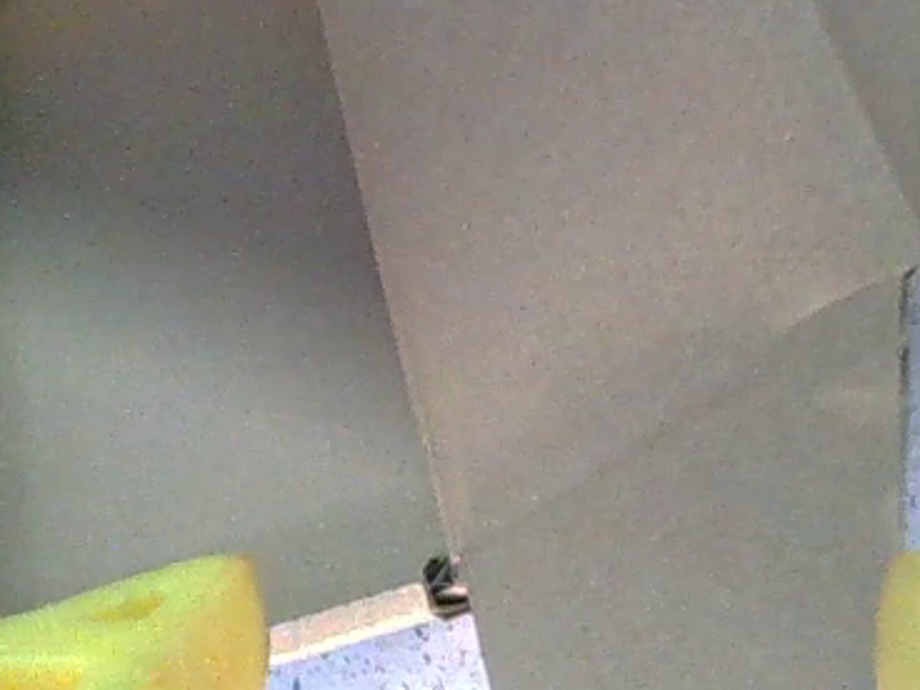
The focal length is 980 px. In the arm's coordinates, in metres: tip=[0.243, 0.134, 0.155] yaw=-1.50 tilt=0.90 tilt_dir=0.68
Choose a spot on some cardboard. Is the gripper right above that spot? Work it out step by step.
Cardboard: at (103, 136)
Spot straight below the gripper: (837, 555)
Offset right in the picture ≈ -0.261 m
Offset up in the picture ≈ 0.131 m
Picture right, in the arm's axes = (cos(yaw), sin(yaw)) = (cos(-1.50), sin(-1.50)) = (0.071, -0.997)
Picture up, in the arm's axes = (-sin(yaw), cos(yaw)) = (0.997, 0.071)
Move = offset right × picture right + offset up × picture up = -0.261 × (0.071, -0.997) + 0.131 × (0.997, 0.071) = (0.112, 0.270) m
Target = tip + move = (0.243, 0.134) + (0.112, 0.270) = (0.355, 0.404) m
Distance to move = √(0.112² + 0.270²) = 0.292 m
Lined up (within 0.02 m)? 0.292 ≥ 0.02, so no
